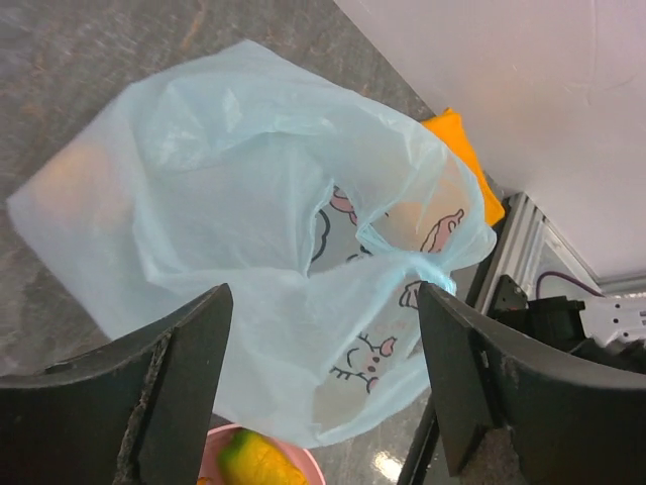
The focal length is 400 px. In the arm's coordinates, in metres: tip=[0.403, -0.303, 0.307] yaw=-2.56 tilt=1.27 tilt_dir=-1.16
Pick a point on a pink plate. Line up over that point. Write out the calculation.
Pink plate: pixel (218, 437)
Where the gripper would land: (185, 352)
Gap right in the picture ≈ 0.033 m
Gap up in the picture ≈ -0.077 m
Picture right, in the arm's axes = (cos(yaw), sin(yaw)) = (cos(-2.56), sin(-2.56)) = (-0.836, -0.549)
Picture up, in the arm's axes = (-sin(yaw), cos(yaw)) = (0.549, -0.836)
Move = gap right * picture right + gap up * picture up = 0.033 * (-0.836, -0.549) + (-0.077) * (0.549, -0.836) = (-0.070, 0.046) m
New position = tip + move = (0.403, -0.303) + (-0.070, 0.046) = (0.333, -0.257) m
Distance to move = sqrt((-0.070)^2 + 0.046^2) = 0.084 m
Lined up before moving (within 0.02 m)? 0.084 >= 0.02, so no
